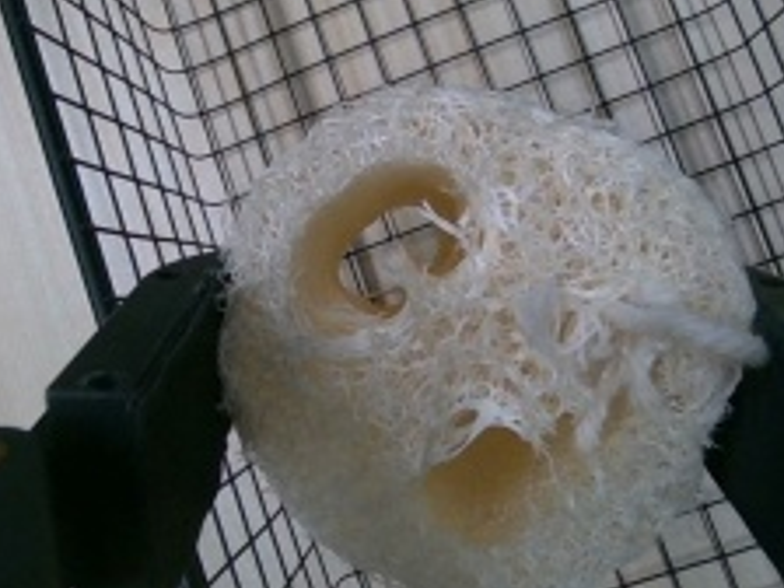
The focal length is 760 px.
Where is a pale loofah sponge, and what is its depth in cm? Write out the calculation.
Pixel: (481, 407)
Edge pixels: (236, 234), (702, 445)
Apparent size = √((702 − 236)² + (445 − 234)²) = 512 px
Physical size ≈ 5.7 cm
Distance = focal length × physical size ÷ apparent size = 760 × 5.7 ÷ 512 = 8.5 cm
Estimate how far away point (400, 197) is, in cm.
8.7
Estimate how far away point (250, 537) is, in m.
0.189
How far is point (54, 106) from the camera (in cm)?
13.5
